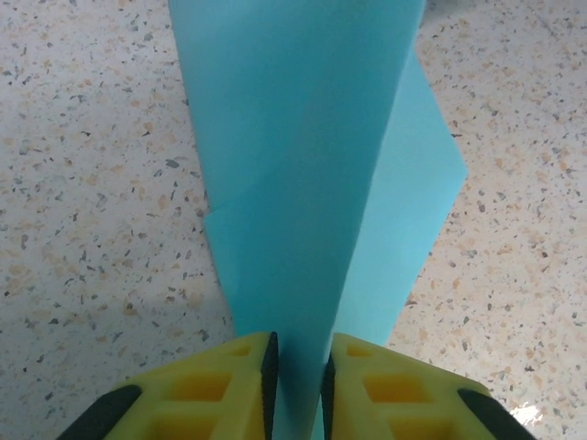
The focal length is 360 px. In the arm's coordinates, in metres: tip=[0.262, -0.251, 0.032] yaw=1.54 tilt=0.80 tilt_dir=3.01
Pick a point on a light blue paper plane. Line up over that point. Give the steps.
Light blue paper plane: pixel (333, 167)
Spot straight below the gripper: (298, 350)
Gap right in the picture ≈ 0.008 m
Gap up in the picture ≈ 0.045 m
Picture right, in the arm's axes = (cos(yaw), sin(yaw)) = (cos(1.54), sin(1.54)) = (0.031, 1.000)
Picture up, in the arm's axes = (-sin(yaw), cos(yaw)) = (-1.000, 0.031)
Move = gap right × picture right + gap up × picture up = 0.008 × (0.031, 1.000) + 0.045 × (-1.000, 0.031) = (-0.045, 0.009) m
New position = tip + move = (0.262, -0.251) + (-0.045, 0.009) = (0.217, -0.242) m
Distance to move = √((-0.045)² + 0.009²) = 0.046 m
Lined up before moving (within 0.02 m)? 0.046 ≥ 0.02, so no
